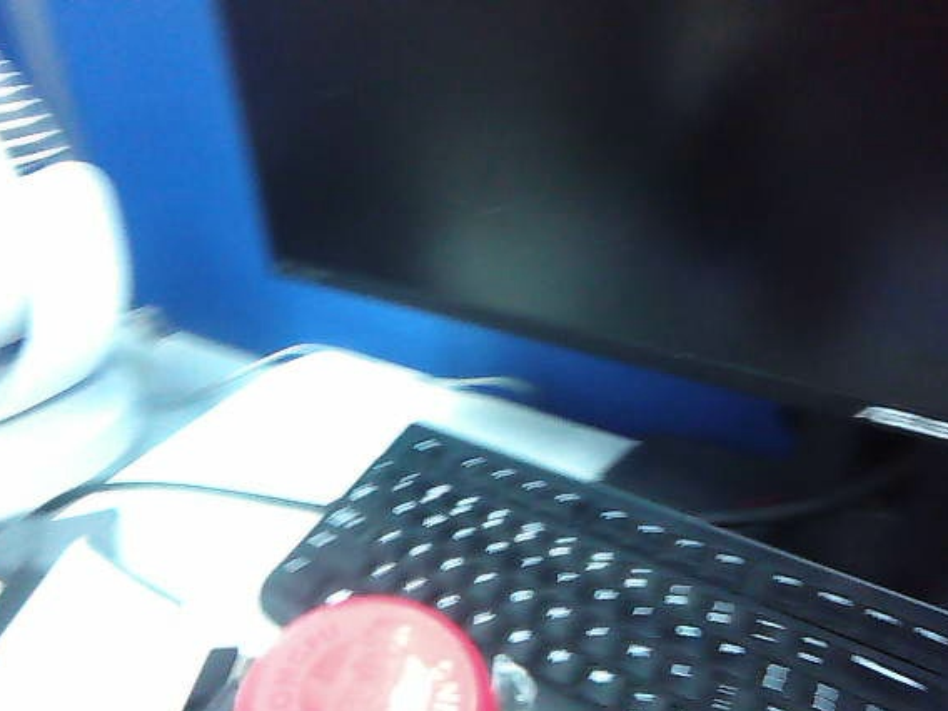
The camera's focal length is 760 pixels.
> With the cap at (369,705) as the goal, is the required motion of the keyboard at (710,666) to the left or to the right in the image?
(A) left
(B) right
(A)
> Is it left or right that the monitor at (703,191) needs to move in order to be horizontally centred in the image?
(A) right
(B) left
(B)
> If the robot picked up the cap at (369,705) and set it down at the monitor at (703,191), would the object move farther from the camera or closer to the camera?
(A) closer
(B) farther
(B)
> hey, quick one: if someone slid the cap at (369,705) over to the keyboard at (710,666), would it be getting closer to the camera or farther from it?
(A) closer
(B) farther
(B)
